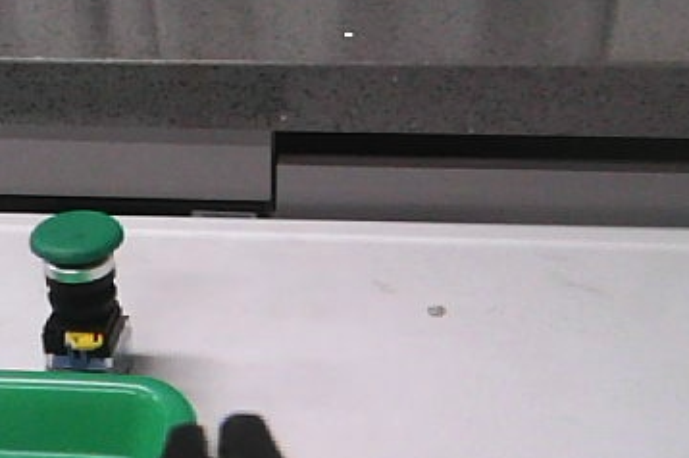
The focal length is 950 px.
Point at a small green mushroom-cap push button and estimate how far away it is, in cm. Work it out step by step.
Pixel: (74, 237)
Endpoints: (31, 239), (122, 239)
Size in the image = 122 − 31 = 91 px
True size ≈ 3.6 cm
Depth = focal length × true size / size in the image = 950 × 3.6 / 91 = 37.6 cm
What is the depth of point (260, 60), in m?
0.50
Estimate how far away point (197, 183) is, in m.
0.56
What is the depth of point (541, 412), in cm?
39.6
